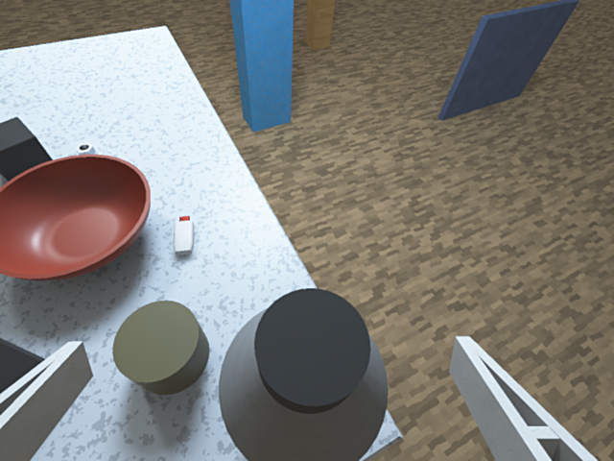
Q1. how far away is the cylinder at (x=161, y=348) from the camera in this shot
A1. around 7.1 in

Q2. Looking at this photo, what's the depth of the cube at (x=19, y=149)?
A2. around 10.5 in

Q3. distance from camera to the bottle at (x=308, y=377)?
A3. around 3.2 in

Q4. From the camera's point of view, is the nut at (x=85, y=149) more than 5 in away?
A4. yes

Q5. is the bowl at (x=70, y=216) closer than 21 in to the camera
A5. yes

